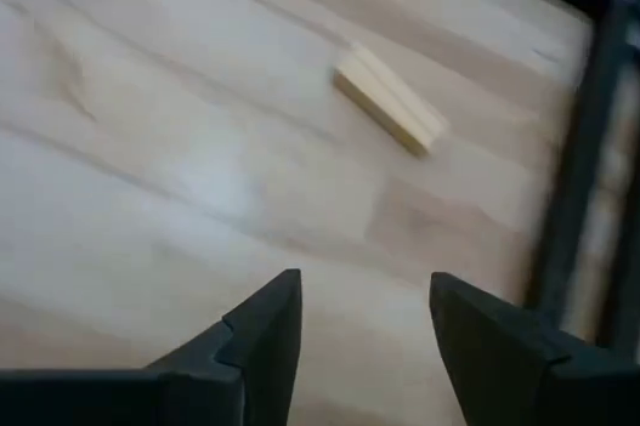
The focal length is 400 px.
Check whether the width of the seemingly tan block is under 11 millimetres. No
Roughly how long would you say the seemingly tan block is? 71 millimetres
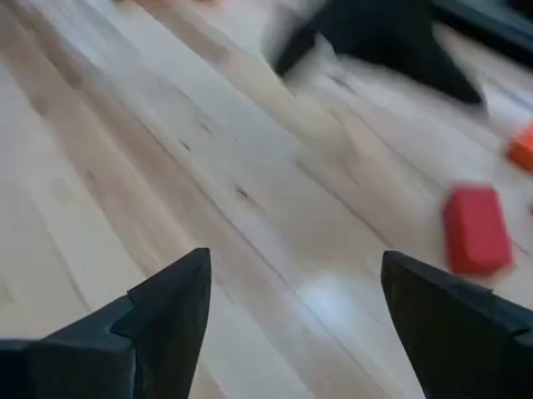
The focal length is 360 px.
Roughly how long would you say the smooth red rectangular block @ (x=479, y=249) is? 65 millimetres
